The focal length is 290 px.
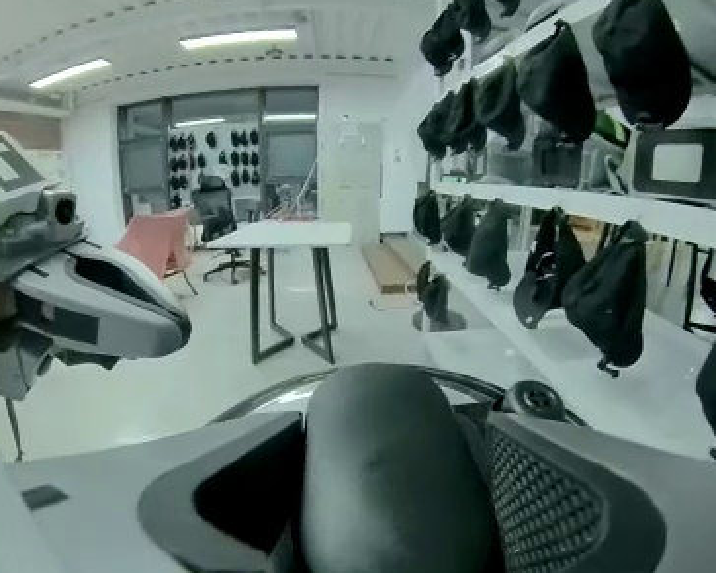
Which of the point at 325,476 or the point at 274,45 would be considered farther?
the point at 274,45

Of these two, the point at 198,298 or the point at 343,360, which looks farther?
the point at 198,298

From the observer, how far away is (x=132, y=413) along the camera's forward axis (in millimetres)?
1322

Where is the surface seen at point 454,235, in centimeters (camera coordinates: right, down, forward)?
(33.8, -17.8, 98.9)

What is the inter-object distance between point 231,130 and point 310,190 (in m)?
1.603

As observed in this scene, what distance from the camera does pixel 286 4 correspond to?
203.0cm

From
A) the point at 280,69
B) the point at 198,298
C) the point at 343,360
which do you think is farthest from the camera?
the point at 280,69

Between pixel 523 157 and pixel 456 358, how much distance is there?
39.50 inches

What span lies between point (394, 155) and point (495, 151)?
329.4 cm

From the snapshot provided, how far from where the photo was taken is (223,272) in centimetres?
327.6

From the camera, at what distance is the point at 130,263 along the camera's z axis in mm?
192

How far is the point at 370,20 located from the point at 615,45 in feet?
11.583

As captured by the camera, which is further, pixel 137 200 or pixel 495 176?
pixel 137 200

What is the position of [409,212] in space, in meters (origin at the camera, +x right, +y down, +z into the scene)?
(0.754, -1.097, 4.223)

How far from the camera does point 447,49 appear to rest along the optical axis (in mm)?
984

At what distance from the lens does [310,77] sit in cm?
377.5

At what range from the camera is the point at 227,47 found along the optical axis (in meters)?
3.181

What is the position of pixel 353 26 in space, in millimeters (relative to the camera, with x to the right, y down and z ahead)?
(-130, -3024, 2760)

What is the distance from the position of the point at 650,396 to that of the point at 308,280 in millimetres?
2779

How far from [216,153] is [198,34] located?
74.00 inches

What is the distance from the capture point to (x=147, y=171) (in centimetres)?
418.7

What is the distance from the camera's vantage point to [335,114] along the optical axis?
12.854ft

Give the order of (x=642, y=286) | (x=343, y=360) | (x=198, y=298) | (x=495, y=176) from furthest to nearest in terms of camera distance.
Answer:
(x=198, y=298)
(x=343, y=360)
(x=495, y=176)
(x=642, y=286)
